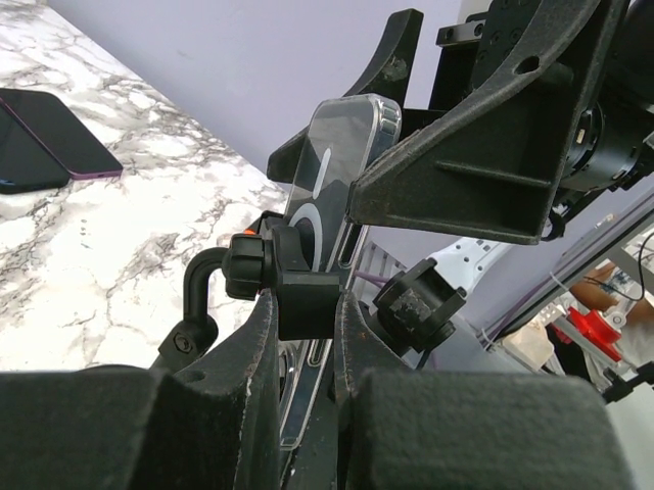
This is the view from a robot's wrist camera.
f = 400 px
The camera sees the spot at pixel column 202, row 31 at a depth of 69.0 centimetres.
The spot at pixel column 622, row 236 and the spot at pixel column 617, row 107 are 54.0 centimetres apart.
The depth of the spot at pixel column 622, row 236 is 64.6 centimetres.
